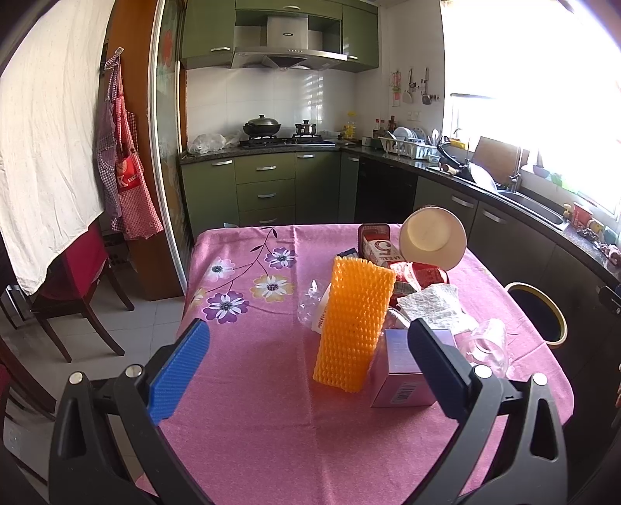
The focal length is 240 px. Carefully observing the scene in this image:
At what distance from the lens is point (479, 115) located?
1.143 meters

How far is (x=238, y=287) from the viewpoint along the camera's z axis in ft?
1.302

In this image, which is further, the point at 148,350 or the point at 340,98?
the point at 340,98

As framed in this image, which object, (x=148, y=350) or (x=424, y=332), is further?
(x=148, y=350)

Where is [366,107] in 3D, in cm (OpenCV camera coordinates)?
(60.1, -148.9, 203.7)

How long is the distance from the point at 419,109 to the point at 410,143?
0.497 meters

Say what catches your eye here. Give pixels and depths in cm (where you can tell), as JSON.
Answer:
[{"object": "orange net", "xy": [355, 324]}, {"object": "worktop", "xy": [252, 427], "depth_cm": 19.5}]

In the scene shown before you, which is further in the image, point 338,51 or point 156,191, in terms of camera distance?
point 338,51

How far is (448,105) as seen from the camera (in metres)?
1.311

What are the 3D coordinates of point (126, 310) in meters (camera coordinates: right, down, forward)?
(-1.225, 0.376, 1.247)

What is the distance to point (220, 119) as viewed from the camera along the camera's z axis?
1824 mm

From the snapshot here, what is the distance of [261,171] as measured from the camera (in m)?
1.727

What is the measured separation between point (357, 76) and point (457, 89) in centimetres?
120.5

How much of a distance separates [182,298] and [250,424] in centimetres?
141.3

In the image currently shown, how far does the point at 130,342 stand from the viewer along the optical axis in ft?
3.413

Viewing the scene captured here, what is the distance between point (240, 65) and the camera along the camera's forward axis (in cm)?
158.2

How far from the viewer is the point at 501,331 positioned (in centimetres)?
22.0

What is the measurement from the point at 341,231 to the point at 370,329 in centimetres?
33.5
